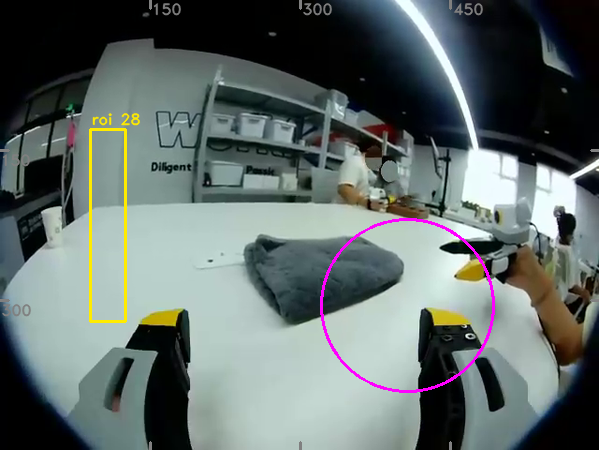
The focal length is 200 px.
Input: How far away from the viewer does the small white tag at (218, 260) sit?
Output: 0.33 m
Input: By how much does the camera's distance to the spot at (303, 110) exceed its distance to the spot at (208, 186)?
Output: 0.36 m
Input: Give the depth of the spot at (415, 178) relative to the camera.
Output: 4.95 m
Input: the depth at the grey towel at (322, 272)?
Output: 0.26 m
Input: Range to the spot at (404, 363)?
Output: 0.14 m
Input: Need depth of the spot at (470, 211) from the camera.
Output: 2.52 m
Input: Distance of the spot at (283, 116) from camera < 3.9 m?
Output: yes
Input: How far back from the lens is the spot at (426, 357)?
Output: 0.06 m
